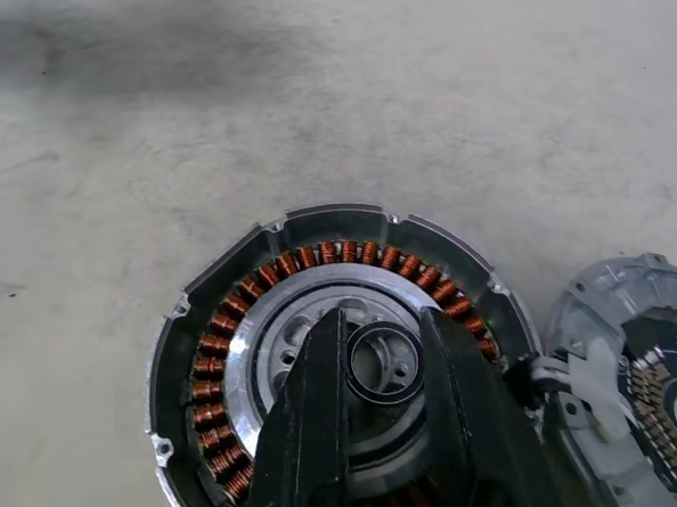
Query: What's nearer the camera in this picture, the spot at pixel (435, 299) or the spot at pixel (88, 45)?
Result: The spot at pixel (435, 299) is closer to the camera.
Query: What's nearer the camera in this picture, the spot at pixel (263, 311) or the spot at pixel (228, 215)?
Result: The spot at pixel (263, 311) is closer to the camera.
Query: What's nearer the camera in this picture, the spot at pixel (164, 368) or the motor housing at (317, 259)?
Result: The spot at pixel (164, 368) is closer to the camera.
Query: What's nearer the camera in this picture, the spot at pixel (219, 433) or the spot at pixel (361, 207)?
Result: The spot at pixel (219, 433) is closer to the camera.
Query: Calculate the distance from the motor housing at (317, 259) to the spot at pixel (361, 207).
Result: approx 0.019 metres
